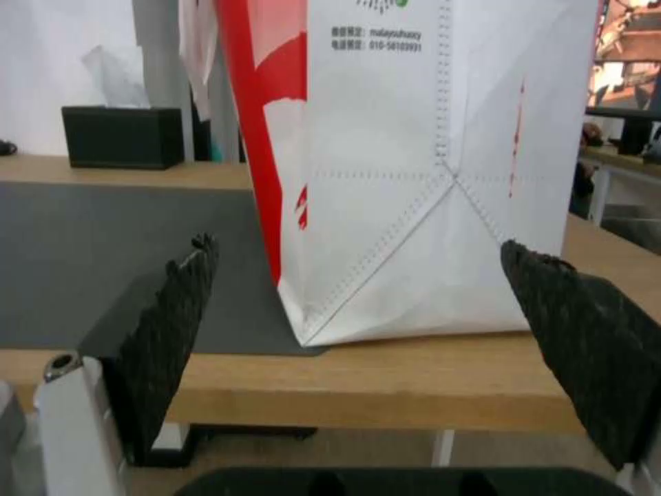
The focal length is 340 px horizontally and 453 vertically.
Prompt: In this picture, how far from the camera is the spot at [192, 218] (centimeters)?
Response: 48.0 centimeters.

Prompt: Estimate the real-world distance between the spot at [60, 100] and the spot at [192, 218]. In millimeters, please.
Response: 608 millimeters.

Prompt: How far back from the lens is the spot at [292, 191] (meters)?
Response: 0.218 meters.

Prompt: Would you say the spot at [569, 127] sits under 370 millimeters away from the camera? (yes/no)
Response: Yes.

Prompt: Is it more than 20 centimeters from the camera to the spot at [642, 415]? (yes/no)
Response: No.

